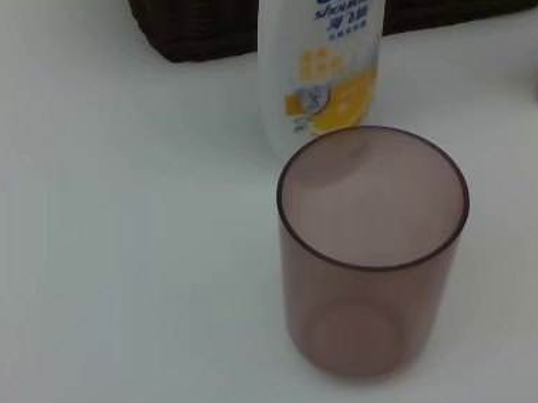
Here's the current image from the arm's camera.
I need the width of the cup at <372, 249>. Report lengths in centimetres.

6.7 centimetres

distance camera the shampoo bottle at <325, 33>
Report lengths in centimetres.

37.0 centimetres

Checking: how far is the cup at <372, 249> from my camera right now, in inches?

14.5 inches

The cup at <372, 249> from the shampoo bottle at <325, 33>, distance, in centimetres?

9.4 centimetres

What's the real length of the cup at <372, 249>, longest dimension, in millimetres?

110 millimetres

